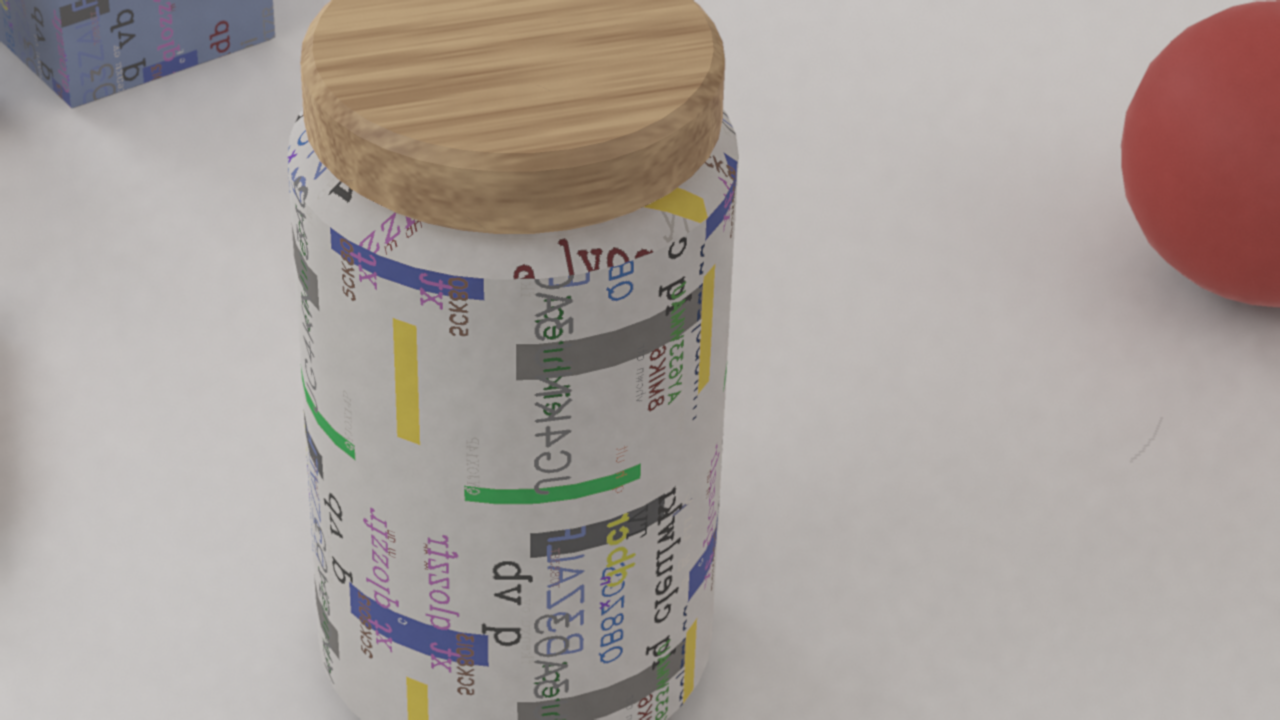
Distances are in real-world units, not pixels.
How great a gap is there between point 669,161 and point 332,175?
2.13 inches

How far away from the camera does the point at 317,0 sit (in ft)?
2.338

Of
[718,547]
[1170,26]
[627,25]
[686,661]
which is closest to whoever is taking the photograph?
[627,25]

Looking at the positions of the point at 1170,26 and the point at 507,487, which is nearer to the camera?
the point at 507,487

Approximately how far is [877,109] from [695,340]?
0.772ft

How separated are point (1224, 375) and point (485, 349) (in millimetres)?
221

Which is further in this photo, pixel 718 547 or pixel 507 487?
pixel 718 547

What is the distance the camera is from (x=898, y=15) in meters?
0.714

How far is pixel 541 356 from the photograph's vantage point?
1.438 feet

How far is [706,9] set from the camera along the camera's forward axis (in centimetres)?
71.4

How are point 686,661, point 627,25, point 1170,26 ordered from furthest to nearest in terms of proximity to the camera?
point 1170,26
point 686,661
point 627,25

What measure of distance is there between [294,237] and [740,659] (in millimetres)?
128

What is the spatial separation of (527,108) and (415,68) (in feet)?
0.069

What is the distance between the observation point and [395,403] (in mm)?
450

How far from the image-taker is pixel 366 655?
1.614 feet

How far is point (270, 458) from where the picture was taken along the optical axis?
22.45 inches

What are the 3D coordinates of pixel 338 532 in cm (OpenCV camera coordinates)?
(-5.2, 3.0, 48.0)

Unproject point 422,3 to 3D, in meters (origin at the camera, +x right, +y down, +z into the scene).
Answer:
(-0.035, -0.058, 0.454)

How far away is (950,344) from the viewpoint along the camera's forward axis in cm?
60.6

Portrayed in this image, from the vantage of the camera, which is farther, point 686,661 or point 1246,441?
point 1246,441

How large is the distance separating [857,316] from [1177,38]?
9.2 centimetres

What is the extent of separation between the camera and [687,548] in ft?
1.590

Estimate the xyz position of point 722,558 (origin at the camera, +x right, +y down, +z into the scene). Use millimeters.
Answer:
(16, 39, 550)
